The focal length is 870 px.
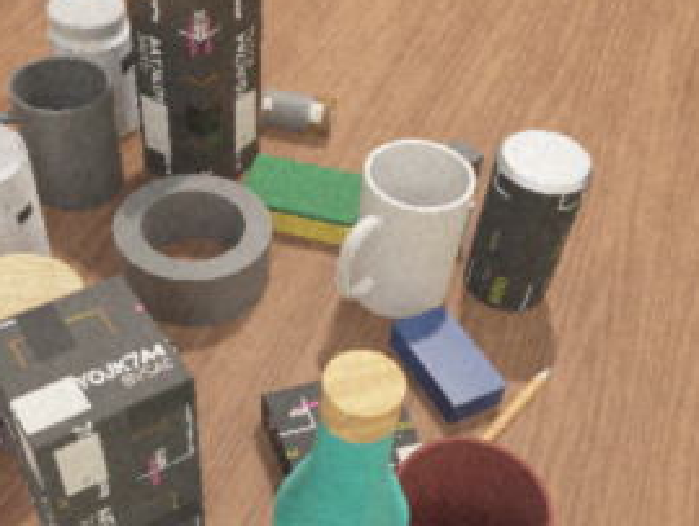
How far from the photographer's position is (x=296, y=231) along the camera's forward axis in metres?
0.70

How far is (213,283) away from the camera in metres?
0.60

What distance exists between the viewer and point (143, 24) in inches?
25.62

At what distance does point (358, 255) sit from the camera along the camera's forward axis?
2.102 ft

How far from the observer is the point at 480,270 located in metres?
0.65

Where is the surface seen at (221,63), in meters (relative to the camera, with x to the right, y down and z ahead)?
(-0.095, -0.145, 0.661)

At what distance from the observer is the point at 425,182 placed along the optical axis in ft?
2.15

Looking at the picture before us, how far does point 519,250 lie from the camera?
62.0 centimetres

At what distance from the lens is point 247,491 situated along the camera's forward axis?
1.748 ft

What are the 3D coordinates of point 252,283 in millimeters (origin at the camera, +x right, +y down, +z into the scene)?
(-70, 15, 628)
